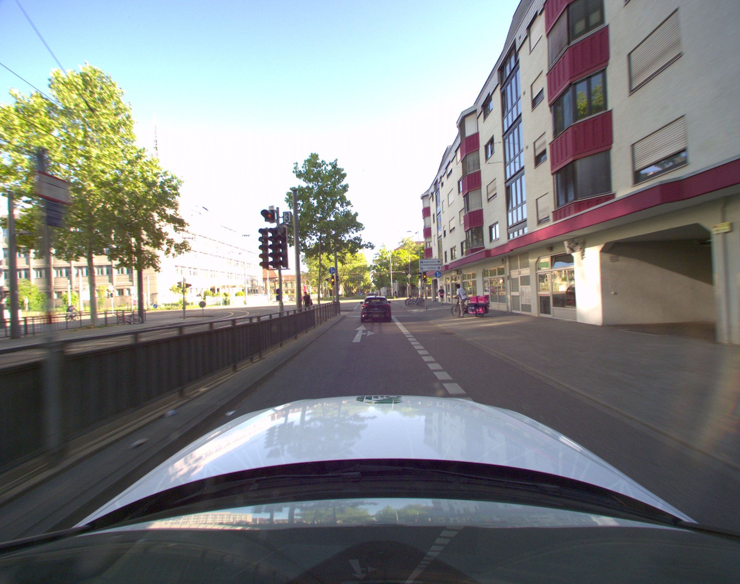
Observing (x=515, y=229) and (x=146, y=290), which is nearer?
(x=515, y=229)

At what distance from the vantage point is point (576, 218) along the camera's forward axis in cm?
930

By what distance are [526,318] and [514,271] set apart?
3911 millimetres

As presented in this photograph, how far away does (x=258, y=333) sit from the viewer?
246 inches

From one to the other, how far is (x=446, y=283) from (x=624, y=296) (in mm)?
21412

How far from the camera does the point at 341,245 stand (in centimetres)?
1586

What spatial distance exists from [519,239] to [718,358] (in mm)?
8439

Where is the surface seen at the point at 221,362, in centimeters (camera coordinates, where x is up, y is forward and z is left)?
(-120, 470, 260)

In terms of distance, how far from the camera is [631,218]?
819 centimetres

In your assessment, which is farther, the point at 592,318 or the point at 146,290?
the point at 146,290

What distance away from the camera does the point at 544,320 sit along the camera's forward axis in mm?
12154

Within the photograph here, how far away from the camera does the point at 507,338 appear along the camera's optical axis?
28.4ft

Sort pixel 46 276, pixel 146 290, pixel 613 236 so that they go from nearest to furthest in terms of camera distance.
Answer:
pixel 46 276 < pixel 613 236 < pixel 146 290

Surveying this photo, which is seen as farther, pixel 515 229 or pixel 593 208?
pixel 515 229

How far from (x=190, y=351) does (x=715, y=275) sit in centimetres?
1104

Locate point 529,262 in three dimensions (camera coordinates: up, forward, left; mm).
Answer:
(1403, 14285, -7976)

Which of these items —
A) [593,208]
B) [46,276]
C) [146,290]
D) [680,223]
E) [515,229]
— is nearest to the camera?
[46,276]

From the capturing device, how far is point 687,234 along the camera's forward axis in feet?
29.1

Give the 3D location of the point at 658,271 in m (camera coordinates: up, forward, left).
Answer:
(0.68, 9.96, -10.20)

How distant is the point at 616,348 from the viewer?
6.42 metres

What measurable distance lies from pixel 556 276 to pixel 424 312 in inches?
367

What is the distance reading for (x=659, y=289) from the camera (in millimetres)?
9941

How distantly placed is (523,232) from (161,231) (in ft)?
73.1
